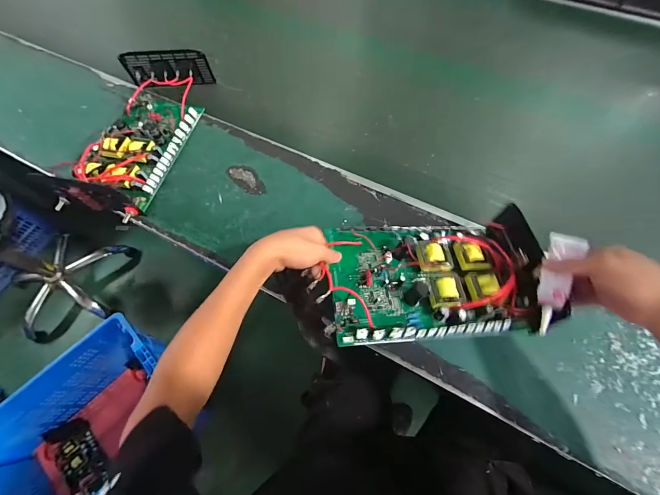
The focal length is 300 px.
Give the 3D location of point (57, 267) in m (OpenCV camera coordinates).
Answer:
(-1.131, 0.083, 1.266)

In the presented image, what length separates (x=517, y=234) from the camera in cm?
45.5

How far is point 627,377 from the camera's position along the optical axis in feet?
1.367

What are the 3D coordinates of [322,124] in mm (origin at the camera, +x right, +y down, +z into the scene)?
(-23, -407, 1012)

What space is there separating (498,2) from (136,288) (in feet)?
5.230

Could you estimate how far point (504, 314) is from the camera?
16.61 inches

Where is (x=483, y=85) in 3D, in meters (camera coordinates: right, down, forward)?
(0.320, -0.337, 0.636)

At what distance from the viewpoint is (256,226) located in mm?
585

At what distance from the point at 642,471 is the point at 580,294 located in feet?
0.729

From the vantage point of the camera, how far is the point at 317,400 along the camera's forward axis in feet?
2.262

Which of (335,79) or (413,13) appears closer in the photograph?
(413,13)

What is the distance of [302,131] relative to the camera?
1047 millimetres

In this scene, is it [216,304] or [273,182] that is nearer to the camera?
[216,304]

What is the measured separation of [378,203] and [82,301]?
1.307 metres

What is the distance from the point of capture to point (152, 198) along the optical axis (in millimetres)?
609

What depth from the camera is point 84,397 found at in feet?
3.568

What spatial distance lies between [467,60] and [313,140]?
0.520 metres

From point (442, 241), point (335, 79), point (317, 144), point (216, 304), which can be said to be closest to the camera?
point (216, 304)

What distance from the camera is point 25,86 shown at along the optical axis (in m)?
0.782

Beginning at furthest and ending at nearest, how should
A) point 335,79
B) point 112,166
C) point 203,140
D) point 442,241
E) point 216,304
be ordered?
point 335,79, point 203,140, point 112,166, point 442,241, point 216,304

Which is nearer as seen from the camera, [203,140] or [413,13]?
[203,140]

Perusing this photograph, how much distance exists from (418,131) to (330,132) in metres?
0.310

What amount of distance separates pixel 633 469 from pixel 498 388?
161mm
